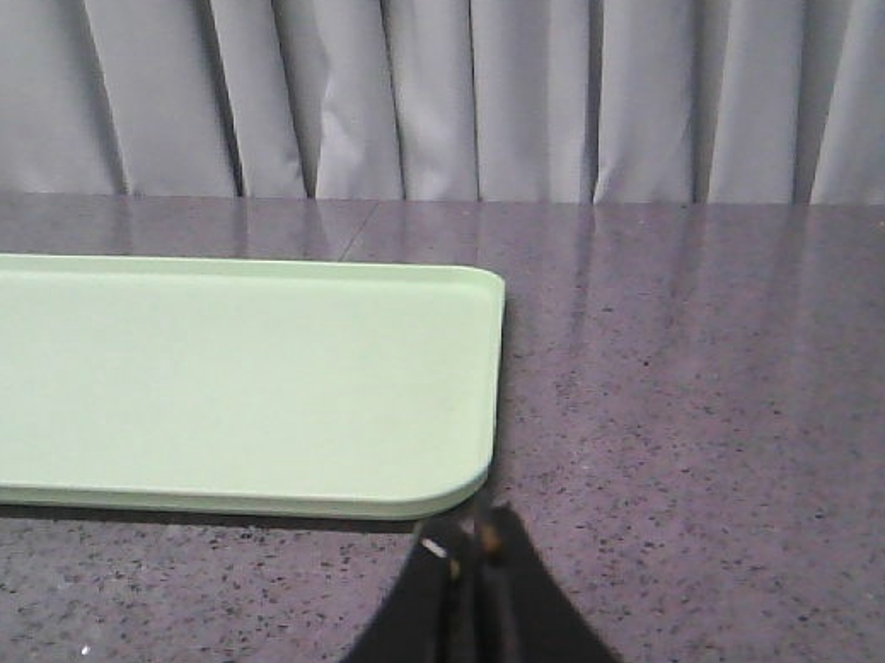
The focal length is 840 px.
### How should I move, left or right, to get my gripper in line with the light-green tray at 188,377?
left

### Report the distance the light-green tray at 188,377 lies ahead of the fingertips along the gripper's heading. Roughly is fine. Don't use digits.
twenty-seven centimetres

